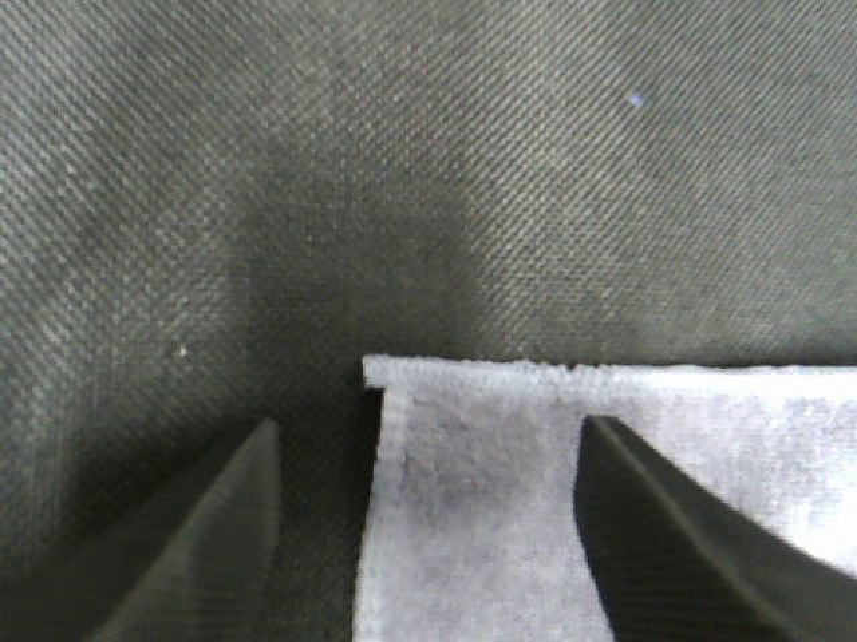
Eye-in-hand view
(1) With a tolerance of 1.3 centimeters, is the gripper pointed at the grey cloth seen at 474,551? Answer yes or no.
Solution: no
